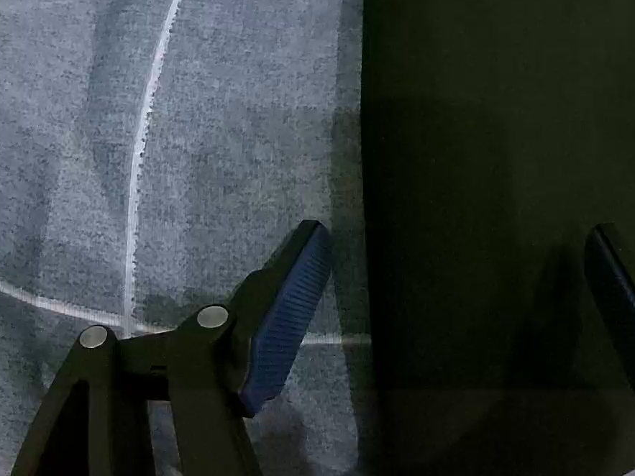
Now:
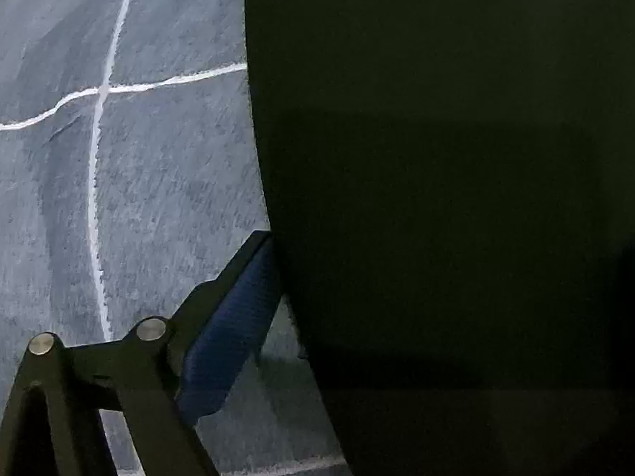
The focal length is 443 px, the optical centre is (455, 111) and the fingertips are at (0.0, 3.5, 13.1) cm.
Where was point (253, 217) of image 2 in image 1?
[315, 104]
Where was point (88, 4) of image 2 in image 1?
out of view
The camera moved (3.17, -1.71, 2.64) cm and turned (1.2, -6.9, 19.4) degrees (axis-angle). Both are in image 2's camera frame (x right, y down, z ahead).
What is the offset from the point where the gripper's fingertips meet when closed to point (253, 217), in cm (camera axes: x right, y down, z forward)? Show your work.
Same point in image 1: (315, 104)
Lens distortion: too large to triangulate
Depth ≈ 11.4 cm
Right of the camera ≈ -5.7 cm
Down from the camera ≈ 3.0 cm
From the fingertips = (right, down, depth) - fingertips = (-5.7, 3.0, 11.4) - (0.0, 3.5, 13.1) = (-5.7, -0.5, -1.7) cm
Would closing now pinch that exact spot? no
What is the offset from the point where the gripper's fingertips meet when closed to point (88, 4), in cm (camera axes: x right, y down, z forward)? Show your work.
Same point in image 1: out of view, so can't triangulate
Depth ≈ 13.5 cm
Right of the camera ≈ -15.5 cm
Down from the camera ≈ -4.5 cm
From the fingertips = (right, down, depth) - fingertips = (-15.5, -4.5, 13.5) - (0.0, 3.5, 13.1) = (-15.5, -8.0, 0.4) cm
Would closing now pinch that exact spot? no
